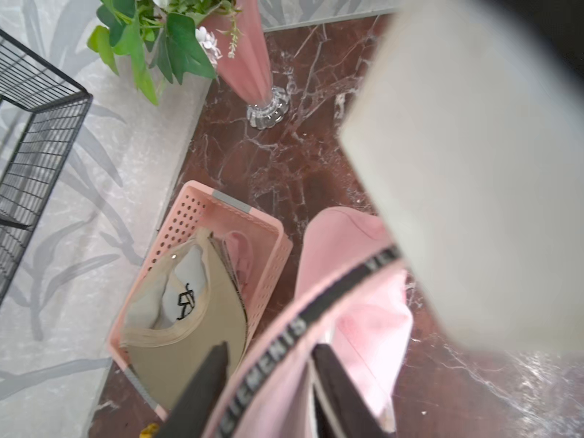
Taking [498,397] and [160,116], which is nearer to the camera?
[498,397]

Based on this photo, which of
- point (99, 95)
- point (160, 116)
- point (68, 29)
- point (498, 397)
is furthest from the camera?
point (160, 116)

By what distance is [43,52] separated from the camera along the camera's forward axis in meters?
0.33

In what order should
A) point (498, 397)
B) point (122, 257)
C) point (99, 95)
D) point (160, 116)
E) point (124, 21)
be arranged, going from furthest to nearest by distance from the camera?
point (160, 116) > point (122, 257) > point (99, 95) > point (498, 397) > point (124, 21)

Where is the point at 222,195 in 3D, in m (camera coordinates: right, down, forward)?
(-0.114, -0.036, 0.386)

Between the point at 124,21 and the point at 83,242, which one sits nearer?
the point at 124,21

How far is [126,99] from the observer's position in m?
0.45

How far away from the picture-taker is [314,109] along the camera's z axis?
47.5 centimetres

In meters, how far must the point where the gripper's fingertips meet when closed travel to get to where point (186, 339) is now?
0.28

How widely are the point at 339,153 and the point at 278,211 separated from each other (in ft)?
0.47

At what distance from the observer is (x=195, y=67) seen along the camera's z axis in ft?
0.82

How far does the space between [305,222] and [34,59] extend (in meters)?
0.35

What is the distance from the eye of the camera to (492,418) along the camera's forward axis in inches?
11.62

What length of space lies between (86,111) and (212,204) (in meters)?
0.28

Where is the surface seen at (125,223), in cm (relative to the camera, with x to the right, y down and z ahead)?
(-34.9, 0.9, 48.1)

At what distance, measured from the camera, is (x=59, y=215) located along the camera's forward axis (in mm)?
377

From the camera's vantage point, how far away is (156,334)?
1.101 feet

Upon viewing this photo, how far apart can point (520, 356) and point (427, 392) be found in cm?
10.7

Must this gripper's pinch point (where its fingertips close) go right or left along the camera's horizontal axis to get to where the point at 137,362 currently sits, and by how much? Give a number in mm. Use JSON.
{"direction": "left", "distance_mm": 195}

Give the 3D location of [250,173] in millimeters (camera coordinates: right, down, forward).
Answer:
(-85, -85, 482)

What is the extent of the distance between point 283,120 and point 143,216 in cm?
36.0

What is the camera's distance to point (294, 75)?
20.14 inches

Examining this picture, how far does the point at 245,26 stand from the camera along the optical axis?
1.049ft

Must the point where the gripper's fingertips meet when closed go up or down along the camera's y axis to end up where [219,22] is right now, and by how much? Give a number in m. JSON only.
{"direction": "up", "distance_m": 0.252}

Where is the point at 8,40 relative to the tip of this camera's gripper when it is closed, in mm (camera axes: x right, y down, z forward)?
(-200, -174, 66)

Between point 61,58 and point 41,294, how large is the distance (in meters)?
0.36
